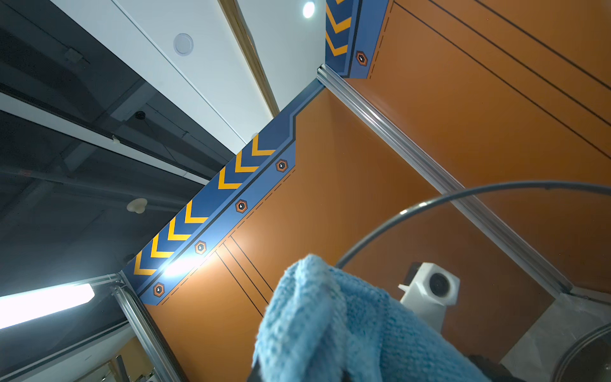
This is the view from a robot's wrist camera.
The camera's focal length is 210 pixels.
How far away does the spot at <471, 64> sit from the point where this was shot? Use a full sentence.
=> From where the picture was taken, the spot at <471, 64> is about 39.8 cm away.
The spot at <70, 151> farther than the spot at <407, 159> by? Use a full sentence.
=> Along the optical axis, the spot at <70, 151> is offset behind the spot at <407, 159> by 114.8 cm.
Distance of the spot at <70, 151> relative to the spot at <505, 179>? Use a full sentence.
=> The distance separating the spot at <505, 179> and the spot at <70, 151> is roughly 284.4 cm.
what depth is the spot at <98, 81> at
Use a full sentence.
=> Relative to the camera, the spot at <98, 81> sits at a depth of 200.6 cm.
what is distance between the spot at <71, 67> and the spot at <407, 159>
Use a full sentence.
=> The distance of the spot at <71, 67> from the spot at <407, 159> is about 287.1 cm.
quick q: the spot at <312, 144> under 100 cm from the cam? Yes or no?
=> Yes
